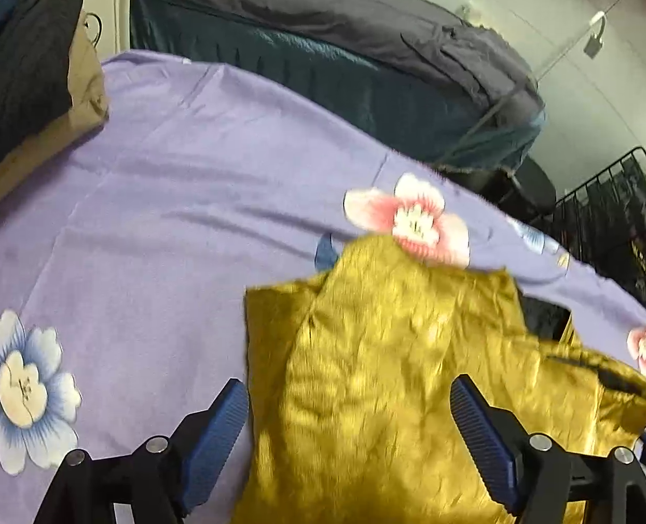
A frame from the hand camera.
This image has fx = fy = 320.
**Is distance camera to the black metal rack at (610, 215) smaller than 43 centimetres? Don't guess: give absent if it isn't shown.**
No

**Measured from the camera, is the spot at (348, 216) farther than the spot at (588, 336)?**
No

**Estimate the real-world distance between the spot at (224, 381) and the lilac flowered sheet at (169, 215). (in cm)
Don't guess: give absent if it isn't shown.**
Roughly 15.1 centimetres in a straight line.

